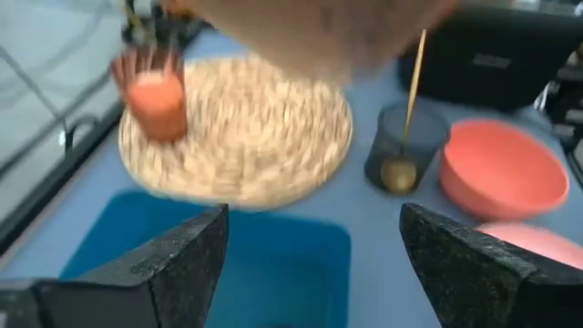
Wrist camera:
Prompt: What depth does the camera see the spot at pixel (286, 264) at?
Response: 0.333 m or so.

Prompt: The spot at pixel (75, 18) and the spot at pixel (390, 117): which is further from the camera?
Response: the spot at pixel (75, 18)

Prompt: Which object, the spot at pixel (107, 189) or the spot at pixel (51, 25), has more distance to the camera?
Response: It's the spot at pixel (51, 25).

Prompt: What's the distance to the spot at pixel (313, 92) from the camera position?
Response: Close to 0.538 m.

